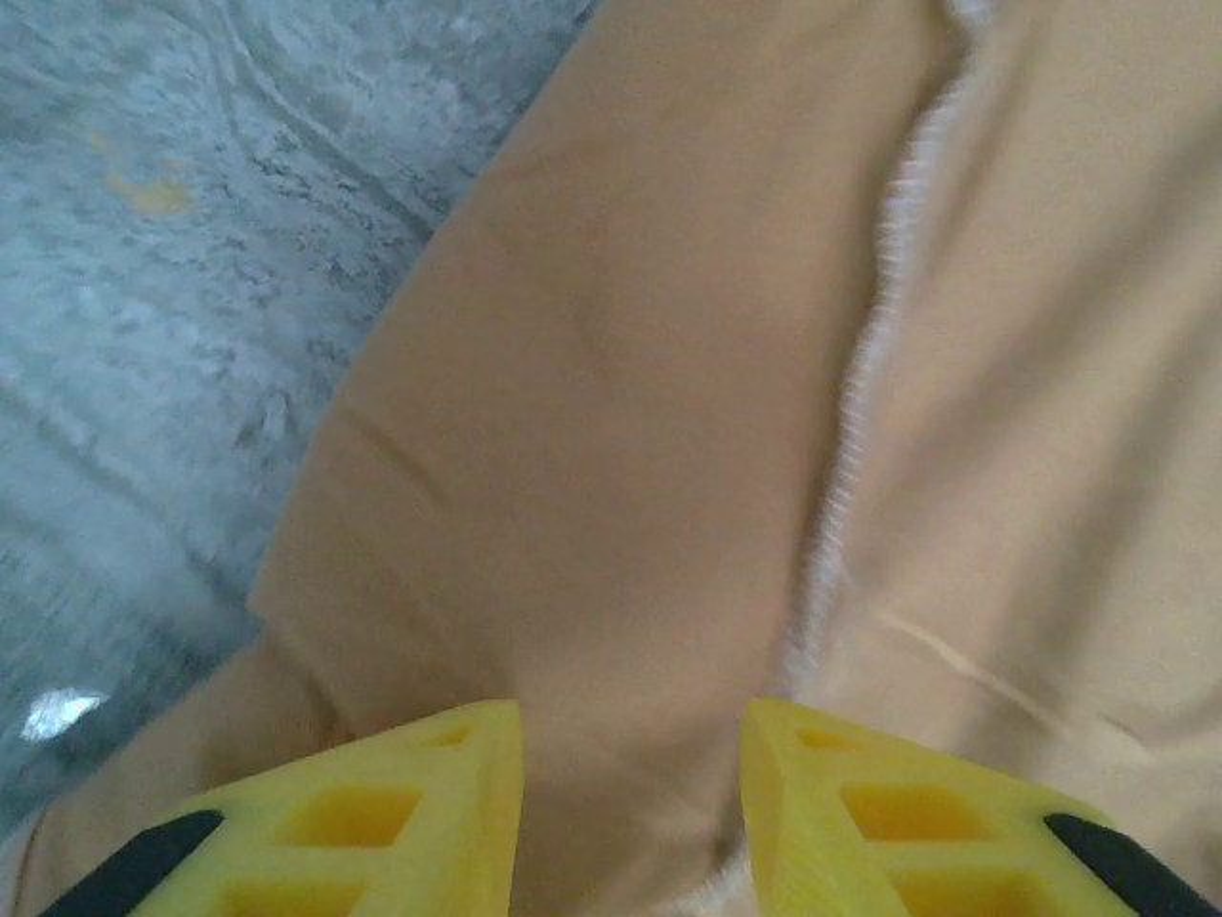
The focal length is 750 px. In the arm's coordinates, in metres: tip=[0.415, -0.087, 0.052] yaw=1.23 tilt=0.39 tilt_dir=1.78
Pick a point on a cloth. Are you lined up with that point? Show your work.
Cloth: pixel (673, 449)
Going straight down, the gripper lands at: (572, 641)
Offset right in the image ≈ 0.017 m
Offset up in the image ≈ 0.029 m
Image right, in the arm's axes = (cos(yaw), sin(yaw)) = (cos(1.23), sin(1.23)) = (0.334, 0.942)
Image up, in the arm's axes = (-sin(yaw), cos(yaw)) = (-0.942, 0.334)
Move = offset right · image right + offset up · image up = 0.017 · (0.334, 0.942) + 0.029 · (-0.942, 0.334) = (-0.022, 0.026) m
Goal = tip + move = (0.415, -0.087) + (-0.022, 0.026) = (0.393, -0.061) m
Distance to move = √((-0.022)² + 0.026²) = 0.034 m
Lined up (within 0.02 m)? 0.034 ≥ 0.02, so no
